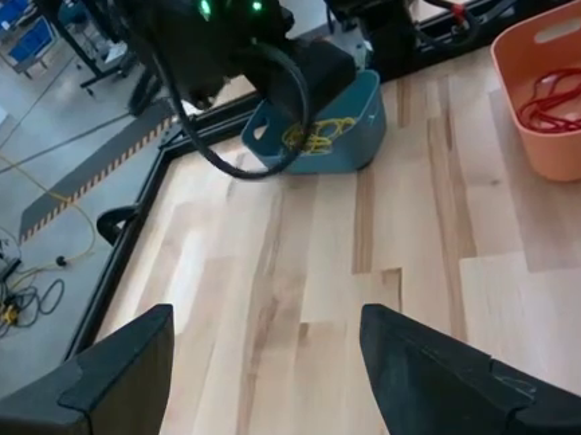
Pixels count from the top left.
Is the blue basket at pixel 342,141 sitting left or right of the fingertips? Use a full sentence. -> In the photo, the blue basket at pixel 342,141 is found to the right of the gripper.
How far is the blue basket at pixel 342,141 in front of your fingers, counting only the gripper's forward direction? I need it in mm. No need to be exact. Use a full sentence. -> The axial distance from the jaws to the blue basket at pixel 342,141 is 341 mm.
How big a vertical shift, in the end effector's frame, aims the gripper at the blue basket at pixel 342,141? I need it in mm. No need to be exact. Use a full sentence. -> Looking through the wrist camera, the vertical separation between the gripper's forward line and the blue basket at pixel 342,141 is 6 mm up.
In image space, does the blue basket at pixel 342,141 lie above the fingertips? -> Yes.
